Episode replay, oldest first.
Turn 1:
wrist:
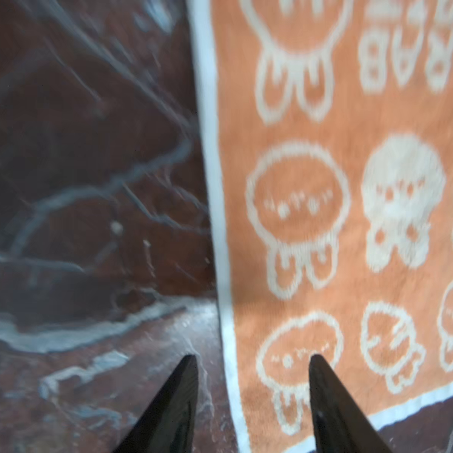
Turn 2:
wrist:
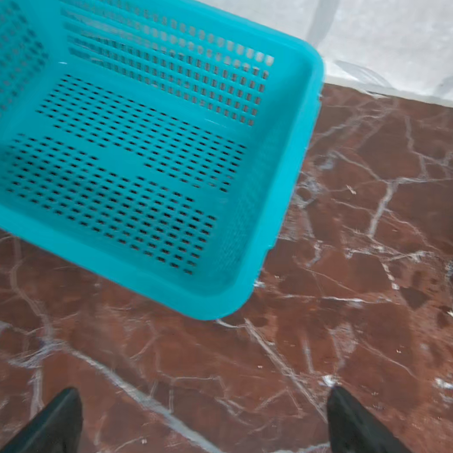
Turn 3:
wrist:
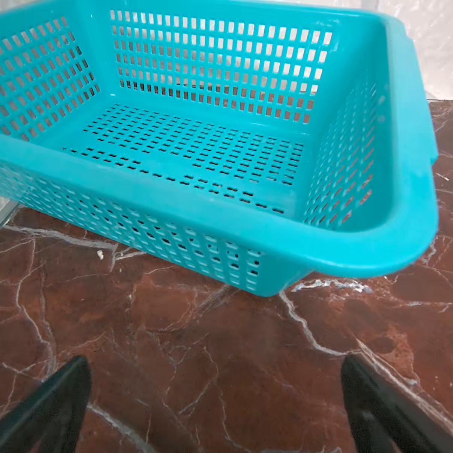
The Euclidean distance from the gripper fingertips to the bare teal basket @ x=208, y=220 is 5.4cm.
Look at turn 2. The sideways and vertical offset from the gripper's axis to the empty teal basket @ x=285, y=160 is 6.7cm right and 3.6cm up.
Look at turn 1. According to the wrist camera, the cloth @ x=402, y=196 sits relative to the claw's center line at 4.0cm up.
